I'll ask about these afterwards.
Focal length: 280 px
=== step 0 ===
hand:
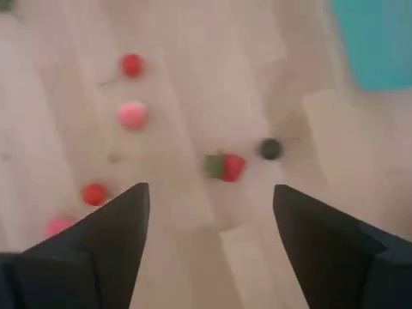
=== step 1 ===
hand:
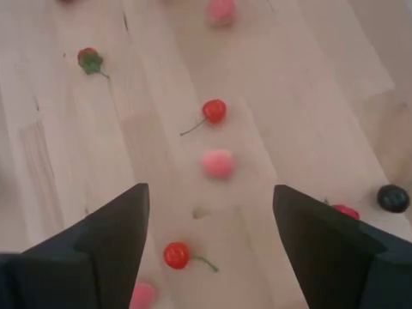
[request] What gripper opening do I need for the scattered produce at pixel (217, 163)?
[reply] About 33 millimeters.
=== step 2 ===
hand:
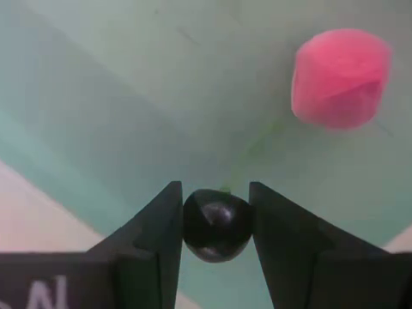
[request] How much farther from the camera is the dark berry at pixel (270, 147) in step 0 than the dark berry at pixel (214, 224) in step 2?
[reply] 217 millimeters.
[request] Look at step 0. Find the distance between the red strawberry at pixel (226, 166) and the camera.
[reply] About 302 millimeters.
